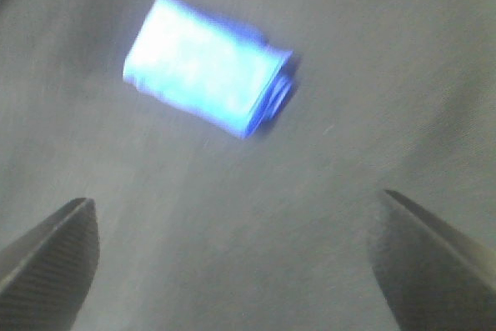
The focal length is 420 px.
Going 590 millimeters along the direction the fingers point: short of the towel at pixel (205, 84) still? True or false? false
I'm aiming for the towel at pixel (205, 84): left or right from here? left
